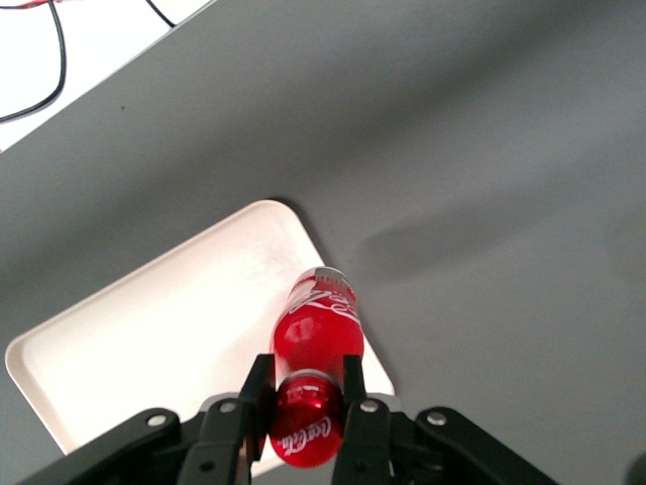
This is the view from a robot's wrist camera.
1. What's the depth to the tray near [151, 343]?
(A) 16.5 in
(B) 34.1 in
A
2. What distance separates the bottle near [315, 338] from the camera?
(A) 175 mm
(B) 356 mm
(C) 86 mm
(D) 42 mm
A
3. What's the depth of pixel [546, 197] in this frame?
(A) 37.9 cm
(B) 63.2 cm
A
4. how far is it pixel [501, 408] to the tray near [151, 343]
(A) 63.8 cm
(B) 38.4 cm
B
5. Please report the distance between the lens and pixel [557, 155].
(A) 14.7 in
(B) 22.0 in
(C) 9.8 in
A
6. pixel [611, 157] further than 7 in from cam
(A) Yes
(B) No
A
